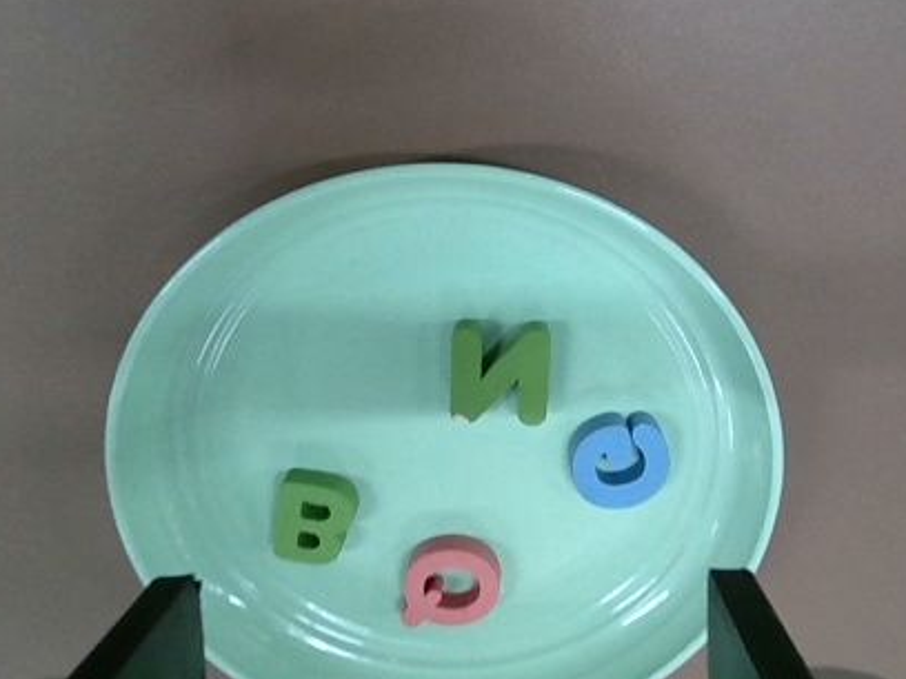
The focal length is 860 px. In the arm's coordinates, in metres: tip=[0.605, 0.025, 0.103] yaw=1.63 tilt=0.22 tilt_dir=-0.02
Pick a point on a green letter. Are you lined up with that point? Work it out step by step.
Green letter: pixel (518, 360)
Where the gripper would land: (476, 365)
Offset right in the picture ≈ 0.012 m
Offset up in the picture ≈ 0.001 m
Picture right, in the arm's axes = (cos(yaw), sin(yaw)) = (cos(1.63), sin(1.63)) = (-0.059, 0.998)
Picture up, in the arm's axes = (-sin(yaw), cos(yaw)) = (-0.998, -0.059)
Move = offset right × picture right + offset up × picture up = 0.012 × (-0.059, 0.998) + 0.001 × (-0.998, -0.059) = (-0.002, 0.012) m
New position = tip + move = (0.605, 0.025) + (-0.002, 0.012) = (0.603, 0.037) m
Length of the move = √((-0.002)² + 0.012²) = 0.012 m
Lined up (within 0.02 m)? 0.012 < 0.02, so yes
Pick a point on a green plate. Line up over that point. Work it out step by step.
Green plate: pixel (292, 349)
Where the gripper would land: (476, 365)
Offset right in the picture ≈ -0.057 m
Offset up in the picture ≈ 0.003 m
Picture right, in the arm's axes = (cos(yaw), sin(yaw)) = (cos(1.63), sin(1.63)) = (-0.059, 0.998)
Picture up, in the arm's axes = (-sin(yaw), cos(yaw)) = (-0.998, -0.059)
Move = offset right × picture right + offset up × picture up = -0.057 × (-0.059, 0.998) + 0.003 × (-0.998, -0.059) = (0.000, -0.057) m
New position = tip + move = (0.605, 0.025) + (0.000, -0.057) = (0.605, -0.032) m
Length of the move = √(0.000² + (-0.057)²) = 0.057 m
Lined up to begin with (within 0.02 m)? 0.057 ≥ 0.02, so no
